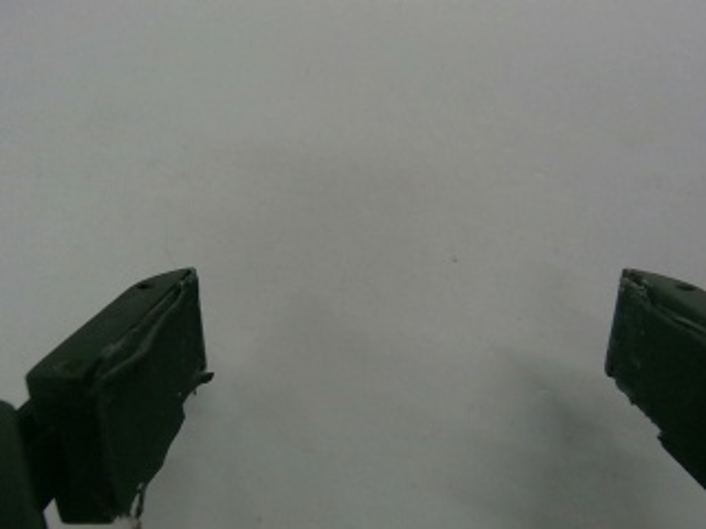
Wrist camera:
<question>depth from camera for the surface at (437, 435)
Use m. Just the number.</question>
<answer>0.111</answer>
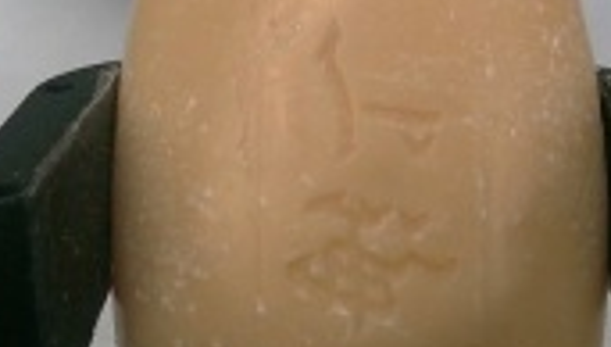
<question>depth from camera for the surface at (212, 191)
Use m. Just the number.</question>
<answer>0.078</answer>
